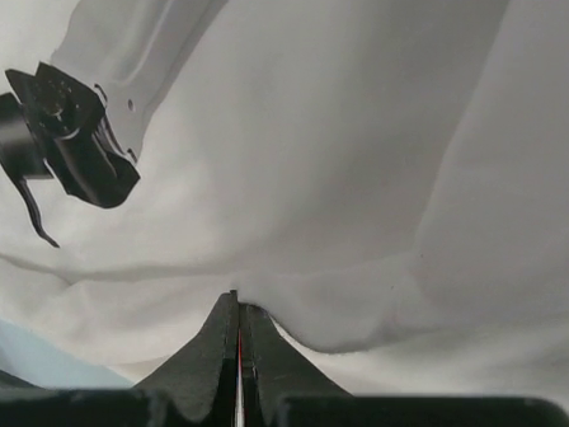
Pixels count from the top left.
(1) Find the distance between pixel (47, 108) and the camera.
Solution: Looks like 183 millimeters.
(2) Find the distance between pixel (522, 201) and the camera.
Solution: Looks like 104 millimeters.
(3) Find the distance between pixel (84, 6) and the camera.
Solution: Looks like 147 millimeters.
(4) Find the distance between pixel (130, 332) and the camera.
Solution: Looks like 219 millimeters.
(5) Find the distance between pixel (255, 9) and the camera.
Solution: Looks like 119 millimeters.
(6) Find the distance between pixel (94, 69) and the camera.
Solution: Looks like 159 millimeters.
